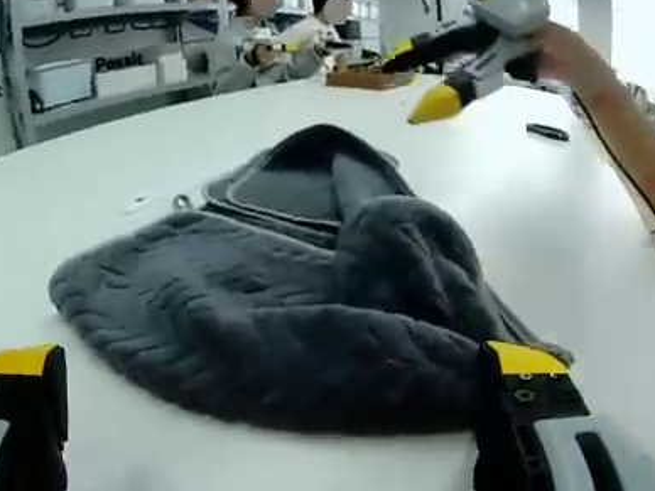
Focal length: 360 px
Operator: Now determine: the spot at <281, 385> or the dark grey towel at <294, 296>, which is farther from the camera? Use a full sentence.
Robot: Of the spot at <281, 385> and the dark grey towel at <294, 296>, the one farther from the camera is the dark grey towel at <294, 296>.
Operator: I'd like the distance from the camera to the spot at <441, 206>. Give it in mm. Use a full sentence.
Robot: In this image, the depth of the spot at <441, 206> is roughly 384 mm.
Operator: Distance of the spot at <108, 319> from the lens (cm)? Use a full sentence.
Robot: The z-distance from the camera to the spot at <108, 319> is 19.5 cm.
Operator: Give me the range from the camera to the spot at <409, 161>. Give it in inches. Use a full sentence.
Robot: The spot at <409, 161> sits 20.2 in from the camera.
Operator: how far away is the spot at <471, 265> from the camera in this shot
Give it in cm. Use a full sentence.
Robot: From the viewpoint of this photo, the spot at <471, 265> is 21.6 cm away.
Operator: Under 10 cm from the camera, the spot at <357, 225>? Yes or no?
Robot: no
